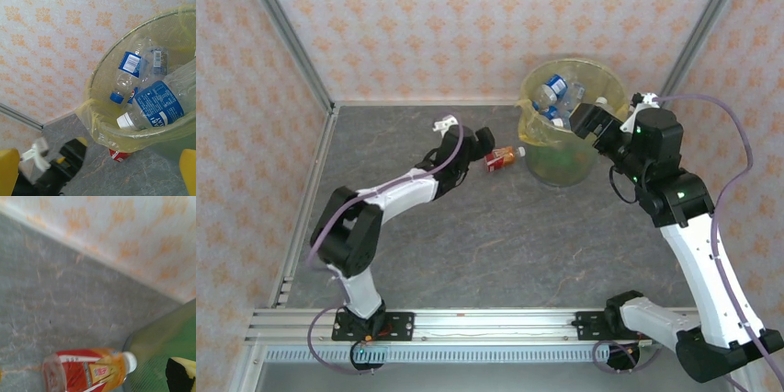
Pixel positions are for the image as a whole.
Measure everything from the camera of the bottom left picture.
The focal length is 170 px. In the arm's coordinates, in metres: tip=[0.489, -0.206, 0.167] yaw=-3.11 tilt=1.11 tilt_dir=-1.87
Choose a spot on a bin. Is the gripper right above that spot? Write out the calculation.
Bin: at (182, 333)
Going straight down, the gripper lands at: (14, 390)
Error right in the image: about 0.168 m
Error up in the image: about 0.064 m
Image right, in the arm's axes = (cos(yaw), sin(yaw)) = (cos(-3.11), sin(-3.11)) = (-1.000, -0.032)
Image up, in the arm's axes = (-sin(yaw), cos(yaw)) = (0.032, -1.000)
Move = error right * image right + error up * image up = 0.168 * (-1.000, -0.032) + 0.064 * (0.032, -1.000) = (-0.166, -0.069) m
Goal = tip + move = (0.489, -0.206) + (-0.166, -0.069) = (0.323, -0.275) m
Length of the move = sqrt((-0.166)^2 + (-0.069)^2) = 0.180 m
Lined up (within 0.02 m)? 0.180 >= 0.02, so no
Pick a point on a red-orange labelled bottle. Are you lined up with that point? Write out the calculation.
Red-orange labelled bottle: at (85, 375)
Going straight down, the gripper lands at: (14, 390)
Error right in the image: about 0.058 m
Error up in the image: about 0.013 m
Image right, in the arm's axes = (cos(yaw), sin(yaw)) = (cos(-3.11), sin(-3.11)) = (-1.000, -0.032)
Image up, in the arm's axes = (-sin(yaw), cos(yaw)) = (0.032, -1.000)
Move = error right * image right + error up * image up = 0.058 * (-1.000, -0.032) + 0.013 * (0.032, -1.000) = (-0.058, -0.015) m
Goal = tip + move = (0.489, -0.206) + (-0.058, -0.015) = (0.431, -0.221) m
Length of the move = sqrt((-0.058)^2 + (-0.015)^2) = 0.060 m
Lined up (within 0.02 m)? 0.060 >= 0.02, so no
